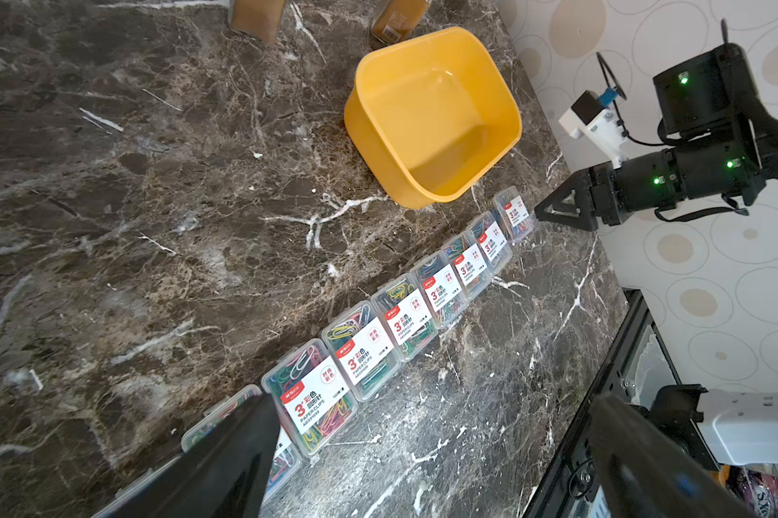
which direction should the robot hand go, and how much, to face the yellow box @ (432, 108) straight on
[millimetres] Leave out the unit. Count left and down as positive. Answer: (+1, -20)
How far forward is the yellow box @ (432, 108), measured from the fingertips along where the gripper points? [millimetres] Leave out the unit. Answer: 410
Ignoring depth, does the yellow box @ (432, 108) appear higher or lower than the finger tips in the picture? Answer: higher
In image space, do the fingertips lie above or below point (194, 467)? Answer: above
